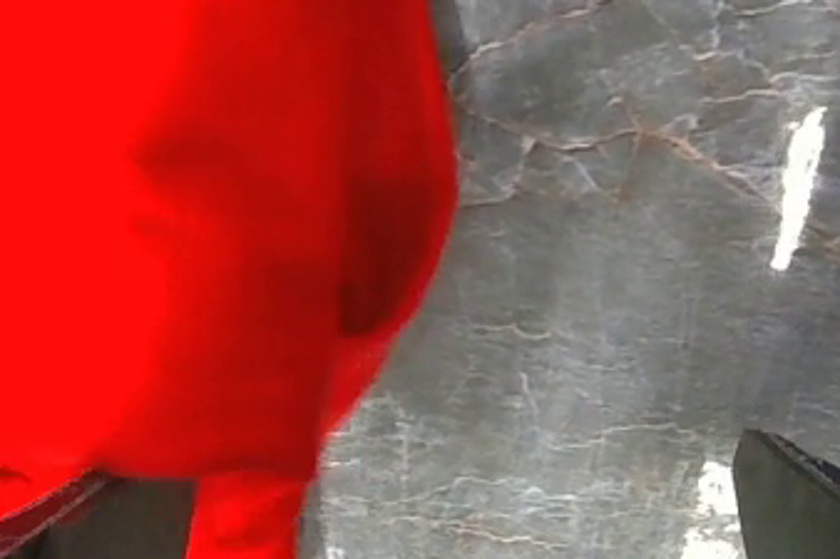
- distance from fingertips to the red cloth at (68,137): 7.8 cm
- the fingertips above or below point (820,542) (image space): above
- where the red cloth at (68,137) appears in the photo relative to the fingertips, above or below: above
